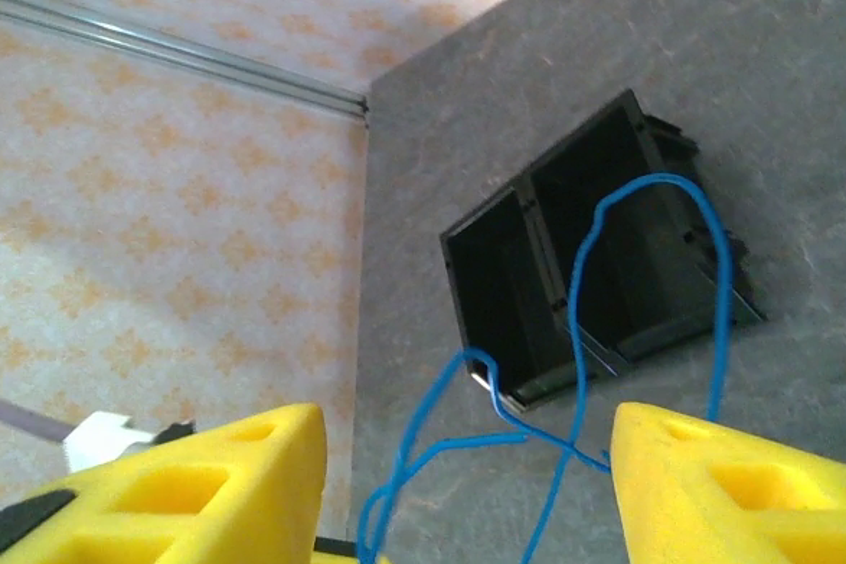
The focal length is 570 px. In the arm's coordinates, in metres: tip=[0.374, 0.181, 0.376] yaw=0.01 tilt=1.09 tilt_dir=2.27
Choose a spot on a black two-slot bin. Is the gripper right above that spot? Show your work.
Black two-slot bin: pixel (649, 279)
Where the gripper would land: right of the picture
Gap right in the picture ~ -0.183 m
Gap up in the picture ~ 0.097 m
Picture right, in the arm's axes = (cos(yaw), sin(yaw)) = (cos(0.01), sin(0.01)) = (1.000, 0.010)
Picture up, in the arm's axes = (-sin(yaw), cos(yaw)) = (-0.010, 1.000)
Move = gap right * picture right + gap up * picture up = -0.183 * (1.000, 0.010) + 0.097 * (-0.010, 1.000) = (-0.184, 0.095) m
New position = tip + move = (0.374, 0.181) + (-0.184, 0.095) = (0.190, 0.276) m
Length of the move = sqrt((-0.184)**2 + 0.095**2) = 0.207 m
Lined up (within 0.02 m)? 0.207 >= 0.02, so no
